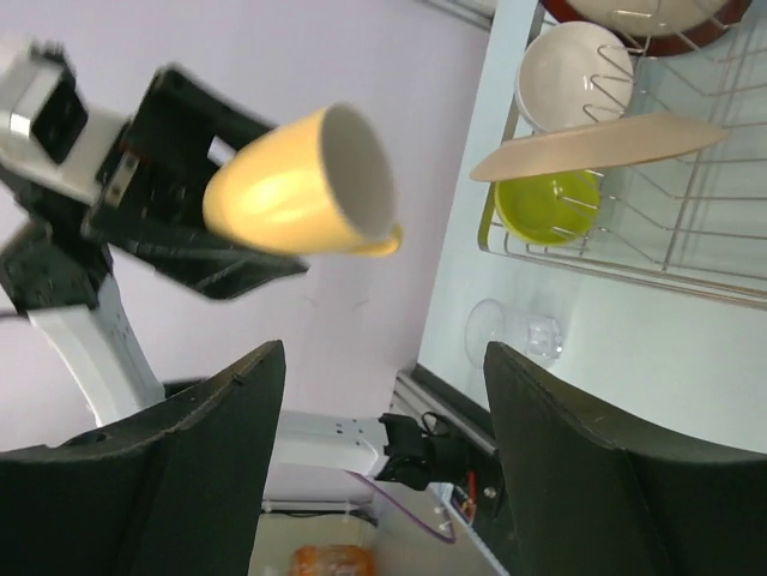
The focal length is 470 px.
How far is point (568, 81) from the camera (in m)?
0.483
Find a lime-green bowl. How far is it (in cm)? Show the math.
Pixel: (533, 207)
Edge pixels: (498, 216), (598, 204)
Apparent size = √((598 − 498)² + (216 − 204)²) = 101 px
Physical size ≈ 10.7 cm
Depth = focal length × physical size ÷ apparent size = 470 × 10.7 ÷ 101 = 49.8 cm
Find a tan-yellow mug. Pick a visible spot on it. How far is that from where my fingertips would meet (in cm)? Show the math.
Where the fingertips would meet: pixel (385, 343), depth ≈ 14.9 cm
Tan-yellow mug: pixel (307, 189), depth ≈ 22.4 cm
Forward = object depth − fingertip depth = 22.4 − 14.9 = 7.5 cm
Right of the fingertips ≈ -3.8 cm
Down from the fingertips ≈ -6.5 cm
Distance = √(forward² + right² + down²) = √(7.5² + (-3.8)² + (-6.5)²) = 10.6 cm
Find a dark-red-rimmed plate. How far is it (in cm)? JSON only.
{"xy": [704, 21], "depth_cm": 40.9}
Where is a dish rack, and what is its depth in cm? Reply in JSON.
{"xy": [680, 225], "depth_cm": 43.2}
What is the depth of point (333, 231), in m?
0.226
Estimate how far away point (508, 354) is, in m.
0.121
